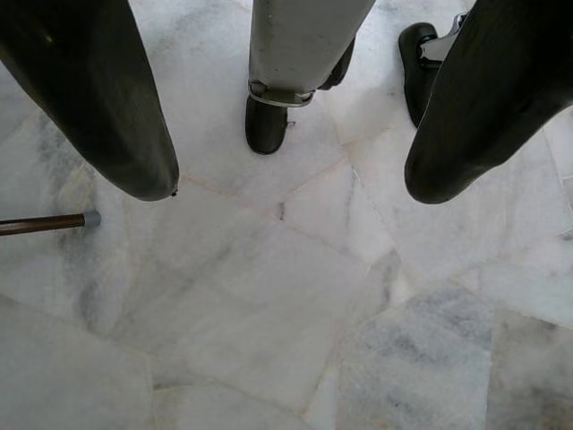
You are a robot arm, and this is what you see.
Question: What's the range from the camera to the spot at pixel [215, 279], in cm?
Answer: Looks like 63.9 cm.

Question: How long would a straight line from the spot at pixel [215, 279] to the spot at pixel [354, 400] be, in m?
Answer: approx 0.355 m

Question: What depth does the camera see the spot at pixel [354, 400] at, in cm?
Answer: 67.6 cm, roughly.

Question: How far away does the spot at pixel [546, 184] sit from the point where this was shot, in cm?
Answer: Around 66.7 cm.

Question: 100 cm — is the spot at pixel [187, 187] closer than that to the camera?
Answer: Yes

